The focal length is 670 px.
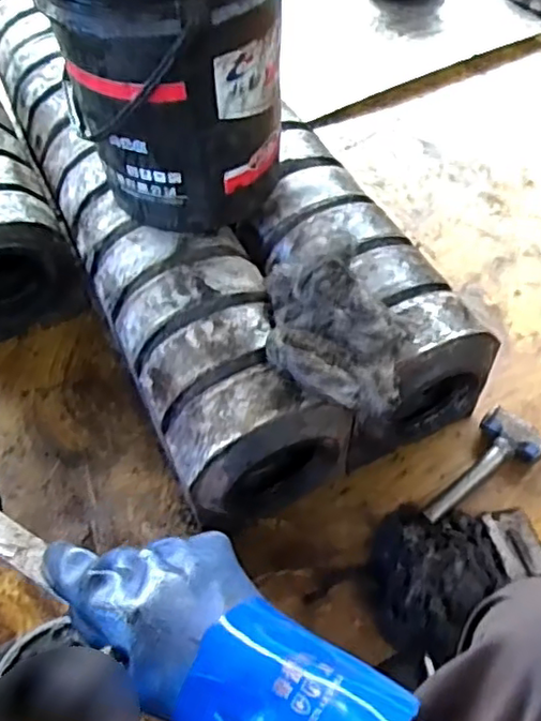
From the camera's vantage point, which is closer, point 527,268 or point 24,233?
point 24,233

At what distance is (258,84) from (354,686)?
0.676m

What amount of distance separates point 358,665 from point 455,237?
1019 mm

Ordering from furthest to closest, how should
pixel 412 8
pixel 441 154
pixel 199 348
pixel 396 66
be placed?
pixel 412 8 → pixel 396 66 → pixel 441 154 → pixel 199 348

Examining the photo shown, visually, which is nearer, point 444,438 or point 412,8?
point 444,438

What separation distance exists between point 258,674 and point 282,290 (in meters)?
0.584

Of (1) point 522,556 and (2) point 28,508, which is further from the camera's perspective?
(2) point 28,508

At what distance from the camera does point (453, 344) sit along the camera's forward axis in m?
0.842

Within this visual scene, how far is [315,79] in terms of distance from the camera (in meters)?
1.541

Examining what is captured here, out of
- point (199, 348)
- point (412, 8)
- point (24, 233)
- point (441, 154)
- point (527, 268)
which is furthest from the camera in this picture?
point (412, 8)

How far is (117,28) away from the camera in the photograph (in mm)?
691

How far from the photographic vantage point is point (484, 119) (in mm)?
1560

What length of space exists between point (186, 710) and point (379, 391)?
0.494 meters

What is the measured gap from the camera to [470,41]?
1660 mm

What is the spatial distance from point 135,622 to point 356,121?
4.528ft

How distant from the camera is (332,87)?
1.546 meters

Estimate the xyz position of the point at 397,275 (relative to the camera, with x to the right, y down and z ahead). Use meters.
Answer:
(0.172, -0.115, 0.904)

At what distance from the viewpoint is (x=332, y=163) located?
3.590 ft

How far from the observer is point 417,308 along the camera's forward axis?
2.837 feet

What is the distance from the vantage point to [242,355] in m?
0.829

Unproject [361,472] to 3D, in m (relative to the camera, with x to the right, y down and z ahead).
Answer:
(0.136, 0.168, 1.012)

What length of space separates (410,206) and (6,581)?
3.182 feet

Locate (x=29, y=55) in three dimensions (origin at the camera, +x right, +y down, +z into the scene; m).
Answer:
(-0.468, -0.594, 1.290)
